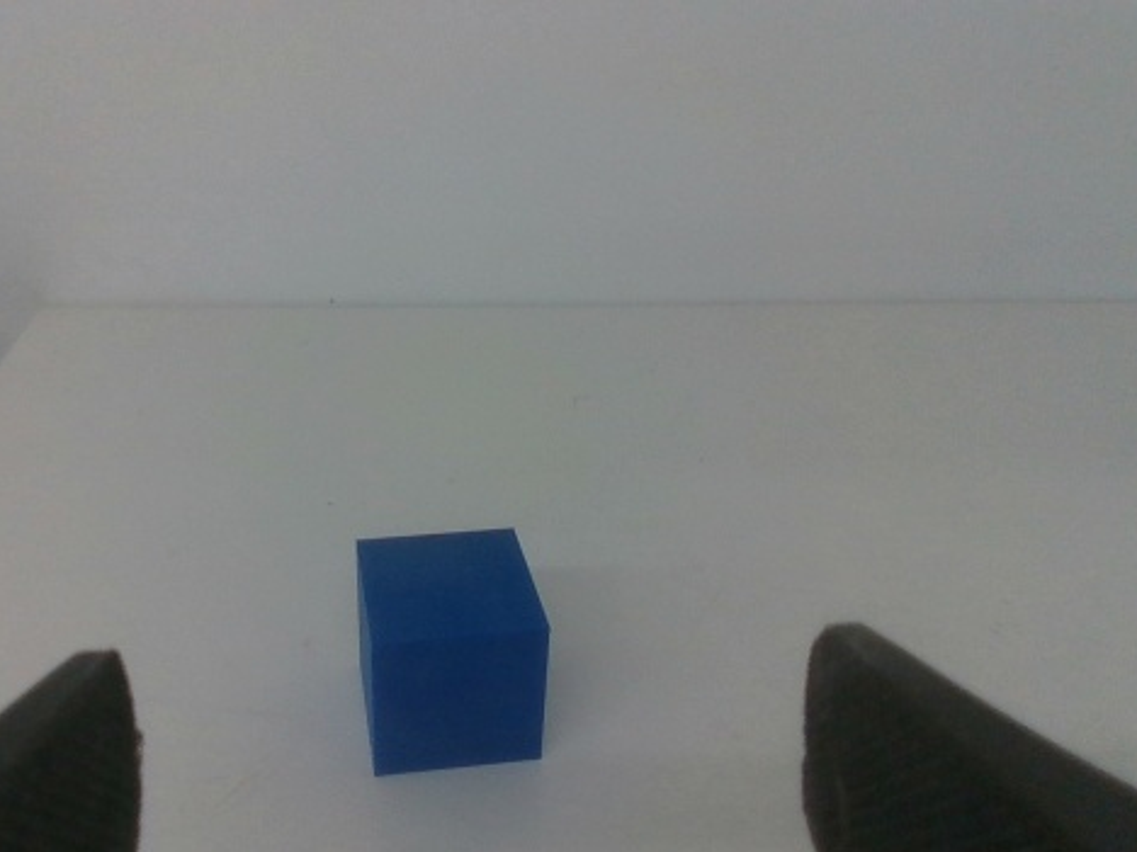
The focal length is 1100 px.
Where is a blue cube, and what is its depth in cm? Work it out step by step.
Pixel: (450, 649)
Edges: (445, 534), (466, 766)
Size in the image = √((466 - 445)² + (766 - 534)²) = 233 px
True size ≈ 7.0 cm
Depth = focal length × true size / size in the image = 1100 × 7.0 / 233 = 33.0 cm
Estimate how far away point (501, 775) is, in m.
0.331
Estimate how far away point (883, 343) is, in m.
0.601
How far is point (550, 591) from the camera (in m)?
0.411
